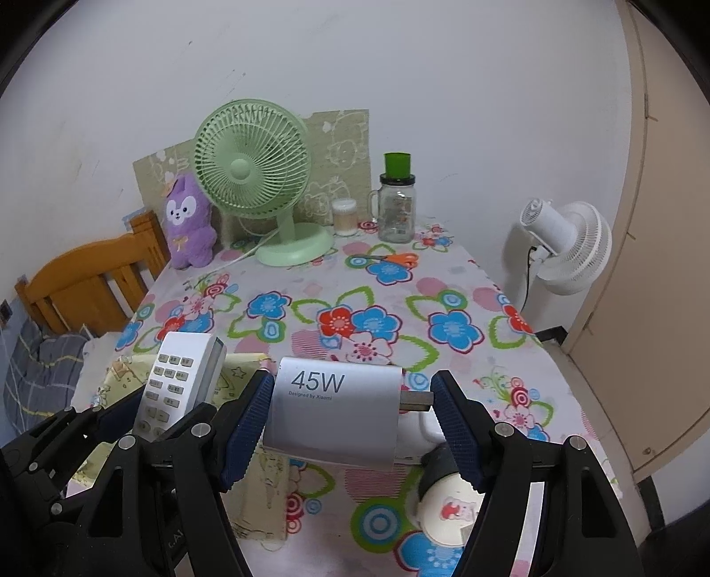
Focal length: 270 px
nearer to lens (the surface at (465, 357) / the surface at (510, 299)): surface at (465, 357)
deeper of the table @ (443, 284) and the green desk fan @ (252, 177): table
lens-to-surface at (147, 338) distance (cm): 38.3
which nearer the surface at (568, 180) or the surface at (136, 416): surface at (136, 416)
